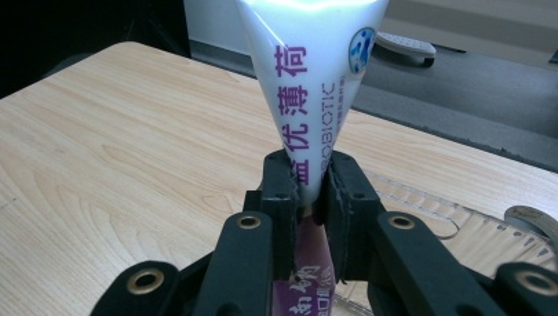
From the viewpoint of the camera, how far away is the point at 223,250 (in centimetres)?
6.1

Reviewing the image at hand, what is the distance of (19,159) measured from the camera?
28.2cm

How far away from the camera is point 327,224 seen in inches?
3.63

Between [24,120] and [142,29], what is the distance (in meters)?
1.075

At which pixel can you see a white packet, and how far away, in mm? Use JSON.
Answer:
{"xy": [309, 66], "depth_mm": 71}

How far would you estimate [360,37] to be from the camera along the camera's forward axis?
7.0 centimetres

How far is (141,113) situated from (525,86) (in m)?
1.902

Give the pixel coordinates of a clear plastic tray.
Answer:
(430,221)

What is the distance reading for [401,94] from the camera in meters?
1.436

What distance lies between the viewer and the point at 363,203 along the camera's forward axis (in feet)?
0.243

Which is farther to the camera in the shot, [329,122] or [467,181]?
[467,181]

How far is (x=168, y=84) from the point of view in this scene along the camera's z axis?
14.78 inches

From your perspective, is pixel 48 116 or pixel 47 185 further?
pixel 48 116

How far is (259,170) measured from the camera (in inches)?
11.14

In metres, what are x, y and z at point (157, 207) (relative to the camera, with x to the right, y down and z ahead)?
(-0.101, 0.041, 0.250)

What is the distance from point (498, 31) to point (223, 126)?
1139 millimetres

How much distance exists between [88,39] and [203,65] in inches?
46.80

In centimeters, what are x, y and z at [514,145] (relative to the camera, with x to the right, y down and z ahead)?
(96.9, -5.1, 121.7)

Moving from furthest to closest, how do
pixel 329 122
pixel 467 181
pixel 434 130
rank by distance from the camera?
pixel 434 130
pixel 467 181
pixel 329 122
